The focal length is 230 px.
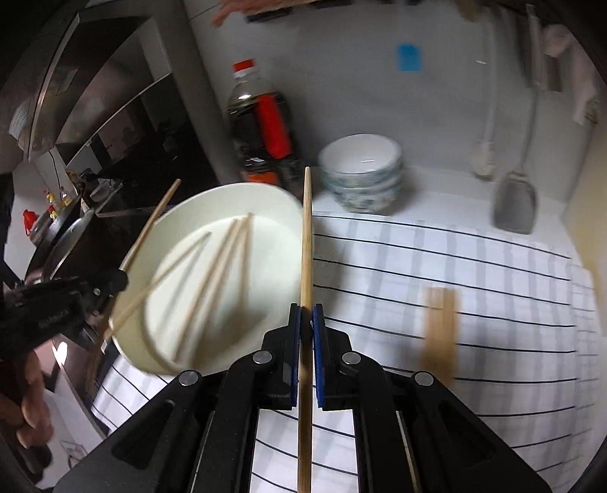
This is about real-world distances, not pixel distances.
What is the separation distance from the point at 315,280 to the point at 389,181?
6.43 inches

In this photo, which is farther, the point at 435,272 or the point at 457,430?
the point at 435,272

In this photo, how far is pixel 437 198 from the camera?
0.350m

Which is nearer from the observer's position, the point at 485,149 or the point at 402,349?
the point at 402,349

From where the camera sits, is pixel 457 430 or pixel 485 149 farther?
pixel 485 149

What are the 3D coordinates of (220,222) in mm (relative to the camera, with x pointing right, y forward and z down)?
(-140, 371, -61)

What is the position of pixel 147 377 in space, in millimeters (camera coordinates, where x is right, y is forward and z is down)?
(-212, 232, 160)

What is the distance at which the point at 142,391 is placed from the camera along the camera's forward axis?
218mm

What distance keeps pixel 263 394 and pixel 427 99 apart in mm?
393

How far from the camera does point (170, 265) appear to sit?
334 millimetres

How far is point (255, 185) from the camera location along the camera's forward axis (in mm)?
320

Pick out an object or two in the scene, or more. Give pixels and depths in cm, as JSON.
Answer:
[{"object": "checked cloth", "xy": [455, 273], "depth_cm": 25.0}, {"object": "plate", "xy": [273, 201], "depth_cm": 31.4}]

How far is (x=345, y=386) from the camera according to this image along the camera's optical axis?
0.227 feet

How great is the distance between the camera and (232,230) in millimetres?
349

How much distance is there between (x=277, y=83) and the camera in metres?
0.306

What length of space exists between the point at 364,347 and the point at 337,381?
17.1 cm

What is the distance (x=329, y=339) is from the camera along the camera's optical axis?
0.092 metres

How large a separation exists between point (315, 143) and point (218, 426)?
0.420m
